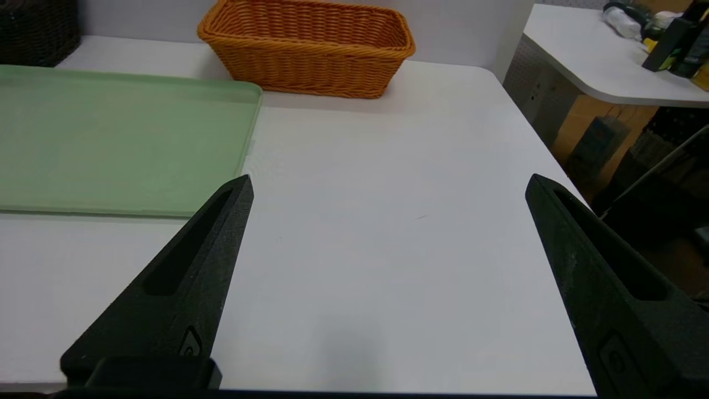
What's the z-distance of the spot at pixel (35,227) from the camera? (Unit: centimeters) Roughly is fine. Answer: Estimated at 32 centimeters.
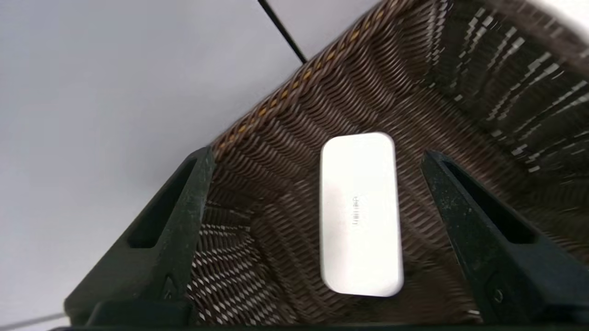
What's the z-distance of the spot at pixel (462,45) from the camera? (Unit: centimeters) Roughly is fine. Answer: Estimated at 21 centimeters.
